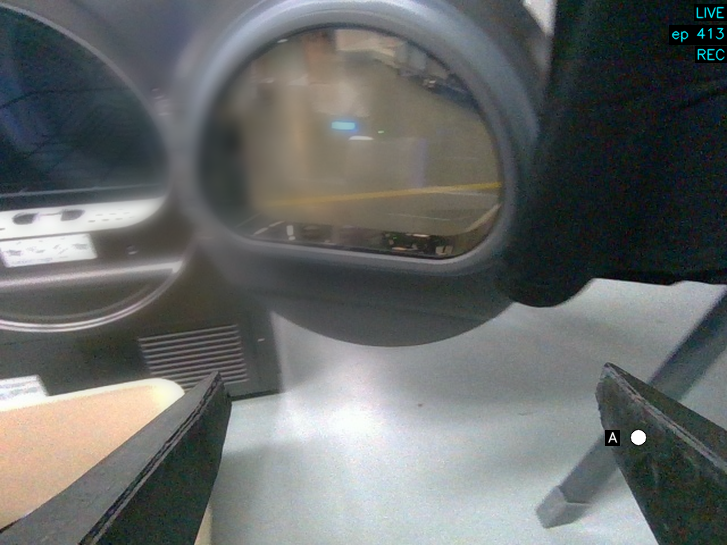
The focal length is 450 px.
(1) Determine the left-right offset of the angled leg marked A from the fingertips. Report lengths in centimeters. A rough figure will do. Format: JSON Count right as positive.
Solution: {"right_cm": 4}
